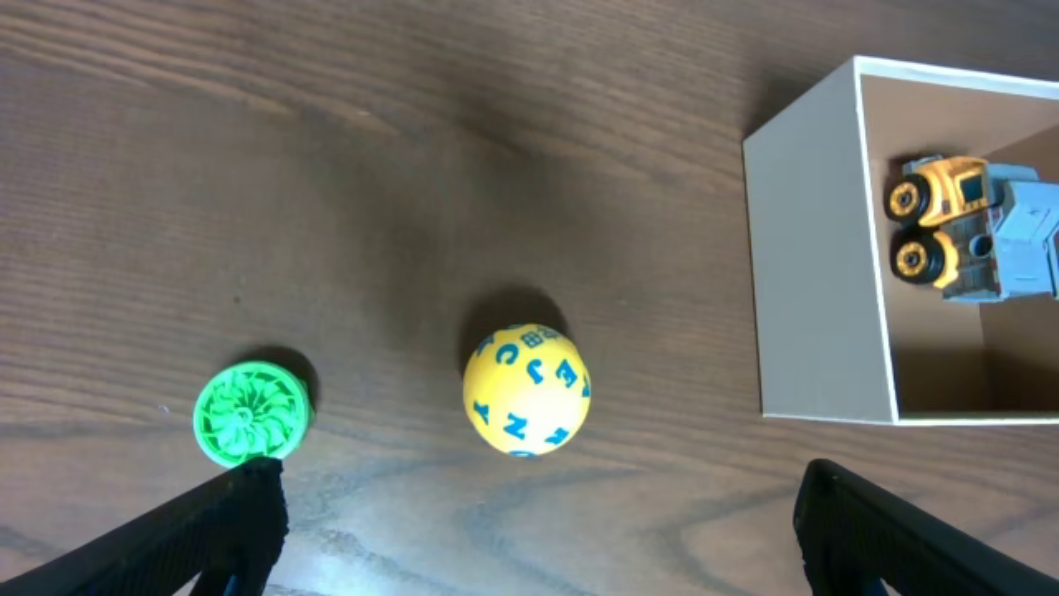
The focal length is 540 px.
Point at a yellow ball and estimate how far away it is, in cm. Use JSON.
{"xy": [527, 386], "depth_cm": 25.0}
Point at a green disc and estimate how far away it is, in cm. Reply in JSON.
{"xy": [252, 419], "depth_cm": 25.5}
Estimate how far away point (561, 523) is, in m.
0.304
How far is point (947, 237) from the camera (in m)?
0.336
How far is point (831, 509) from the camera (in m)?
0.087
